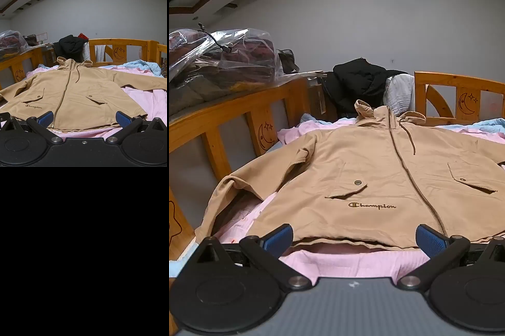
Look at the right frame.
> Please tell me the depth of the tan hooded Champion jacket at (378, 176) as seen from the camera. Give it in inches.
About 17.2 in
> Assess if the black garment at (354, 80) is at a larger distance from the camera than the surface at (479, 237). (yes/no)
Yes
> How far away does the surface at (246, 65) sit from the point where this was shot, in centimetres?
About 43.0 cm
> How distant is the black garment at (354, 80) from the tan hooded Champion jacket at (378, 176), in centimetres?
About 76.7 cm
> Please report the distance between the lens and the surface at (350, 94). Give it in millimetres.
About 1045 mm
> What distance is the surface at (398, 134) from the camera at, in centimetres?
About 62.3 cm
